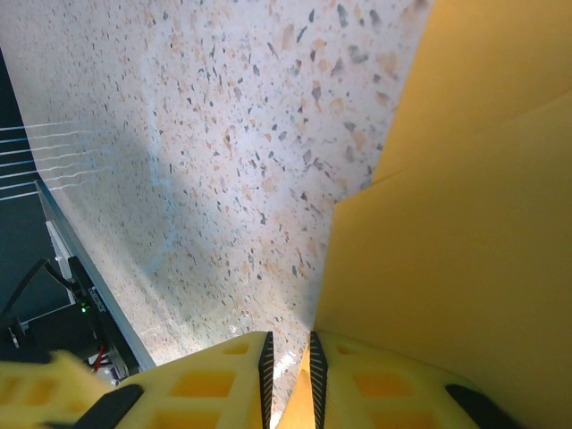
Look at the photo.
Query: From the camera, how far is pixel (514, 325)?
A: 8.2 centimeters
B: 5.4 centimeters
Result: B
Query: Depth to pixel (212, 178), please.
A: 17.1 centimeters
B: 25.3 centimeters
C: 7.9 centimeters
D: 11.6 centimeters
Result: D
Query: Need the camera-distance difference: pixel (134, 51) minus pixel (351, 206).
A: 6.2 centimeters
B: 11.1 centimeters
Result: A
